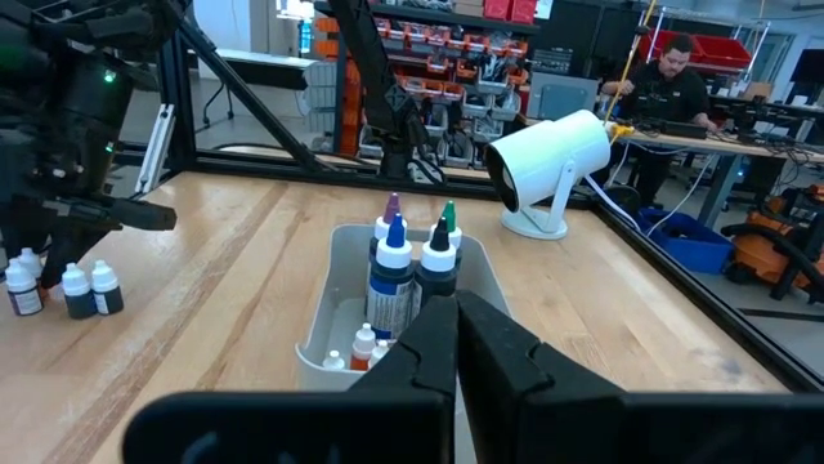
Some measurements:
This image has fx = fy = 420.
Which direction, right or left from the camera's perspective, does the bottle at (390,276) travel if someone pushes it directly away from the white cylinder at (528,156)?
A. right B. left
B.
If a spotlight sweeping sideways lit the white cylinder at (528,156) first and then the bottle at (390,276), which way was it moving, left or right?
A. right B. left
B.
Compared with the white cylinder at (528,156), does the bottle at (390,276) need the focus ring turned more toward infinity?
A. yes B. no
B.
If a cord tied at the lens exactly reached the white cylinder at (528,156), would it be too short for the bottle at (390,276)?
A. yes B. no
B.
